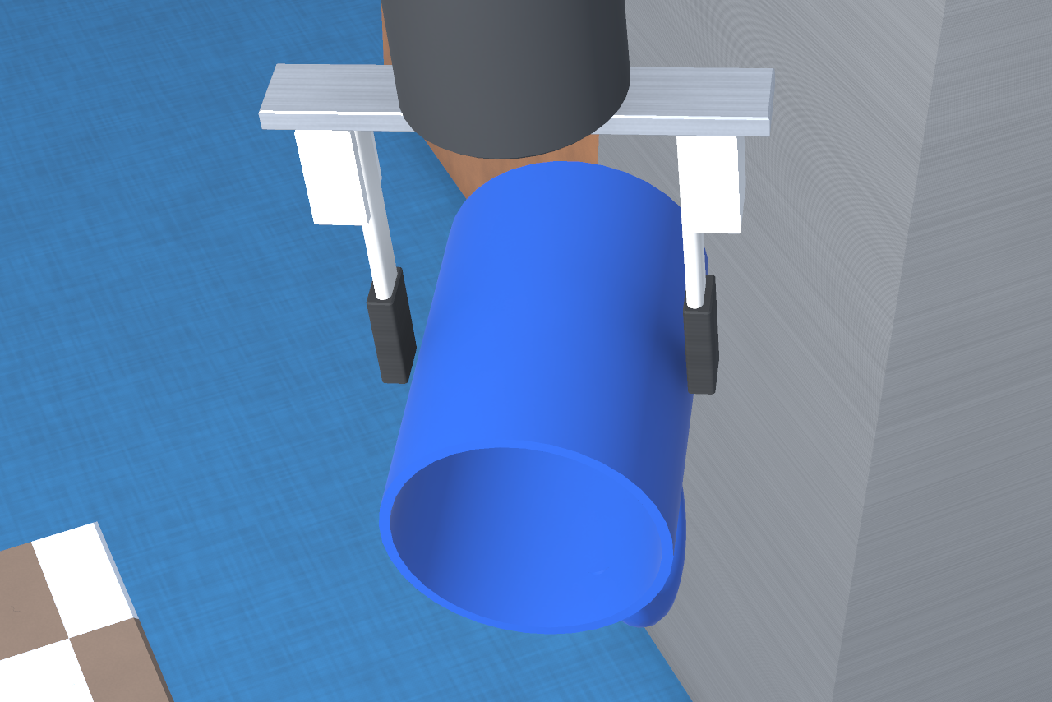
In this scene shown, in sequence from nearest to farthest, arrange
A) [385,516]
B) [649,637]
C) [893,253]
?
[385,516], [893,253], [649,637]

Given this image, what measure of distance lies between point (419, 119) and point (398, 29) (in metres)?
0.03

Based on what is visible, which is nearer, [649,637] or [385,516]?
[385,516]

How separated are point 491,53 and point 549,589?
0.577 feet

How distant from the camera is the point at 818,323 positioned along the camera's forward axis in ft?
4.42

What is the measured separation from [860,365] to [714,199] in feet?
2.58

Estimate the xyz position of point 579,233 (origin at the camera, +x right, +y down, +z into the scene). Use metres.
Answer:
(0.015, -0.033, 0.598)

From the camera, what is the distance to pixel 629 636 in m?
1.80

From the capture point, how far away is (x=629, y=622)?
2.012ft

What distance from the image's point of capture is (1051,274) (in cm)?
129.1

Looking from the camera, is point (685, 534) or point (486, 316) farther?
point (685, 534)

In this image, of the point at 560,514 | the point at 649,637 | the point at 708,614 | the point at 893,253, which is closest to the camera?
the point at 560,514

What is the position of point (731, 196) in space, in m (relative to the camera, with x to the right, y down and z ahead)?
(0.051, -0.038, 0.536)

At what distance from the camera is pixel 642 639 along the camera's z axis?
5.896ft

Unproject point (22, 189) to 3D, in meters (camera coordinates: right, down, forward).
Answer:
(-0.521, -0.167, 2.239)

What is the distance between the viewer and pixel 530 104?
1.649 feet

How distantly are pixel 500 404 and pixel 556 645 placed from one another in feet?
4.13

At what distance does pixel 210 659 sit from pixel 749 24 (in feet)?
2.48

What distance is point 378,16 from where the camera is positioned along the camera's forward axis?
2.48 m

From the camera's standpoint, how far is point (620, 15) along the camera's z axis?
1.674 ft

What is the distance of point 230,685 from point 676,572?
1.17 m

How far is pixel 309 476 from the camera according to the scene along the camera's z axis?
1934 millimetres
